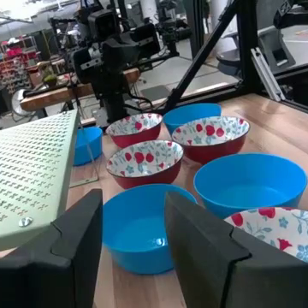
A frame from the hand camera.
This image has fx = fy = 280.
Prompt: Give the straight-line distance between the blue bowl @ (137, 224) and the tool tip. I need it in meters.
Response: Approximately 0.272 m.

